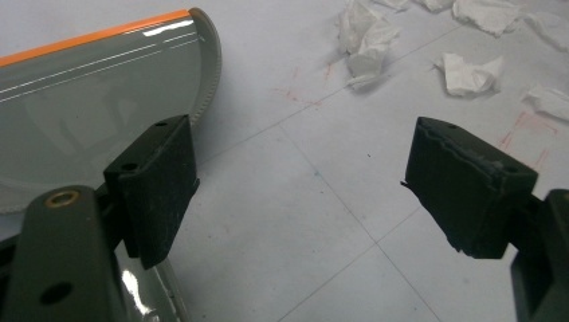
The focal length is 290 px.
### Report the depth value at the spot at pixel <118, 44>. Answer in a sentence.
It's 211 mm away.

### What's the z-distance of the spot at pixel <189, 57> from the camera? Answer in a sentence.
It's roughly 211 mm from the lens.

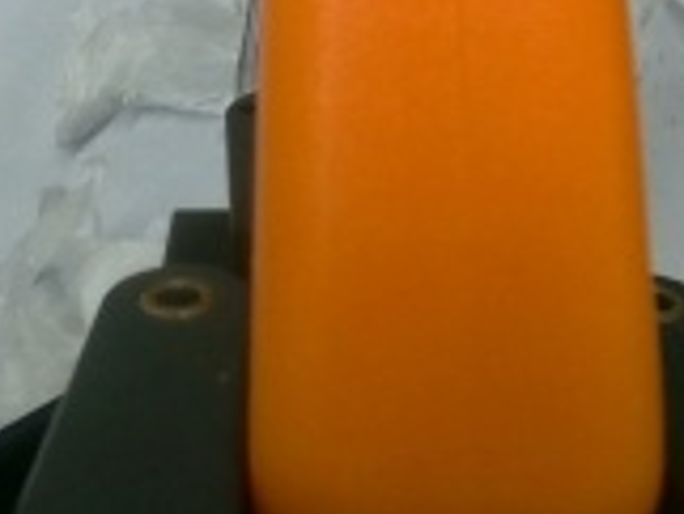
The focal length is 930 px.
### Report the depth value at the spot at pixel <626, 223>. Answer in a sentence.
It's 66 mm away.

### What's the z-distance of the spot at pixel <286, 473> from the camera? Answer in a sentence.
It's roughly 62 mm from the lens.

